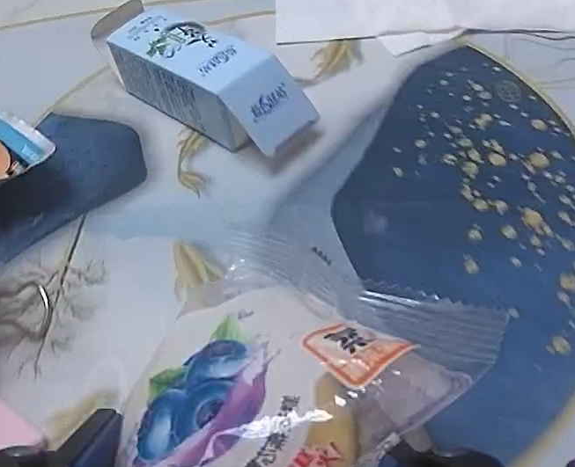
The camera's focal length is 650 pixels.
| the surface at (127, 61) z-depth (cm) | 26.3 |
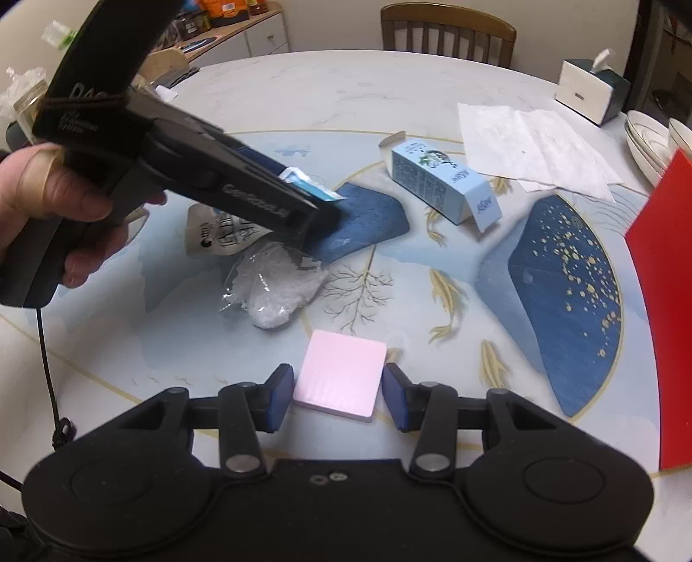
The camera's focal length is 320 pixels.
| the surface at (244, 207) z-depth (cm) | 12.7 |
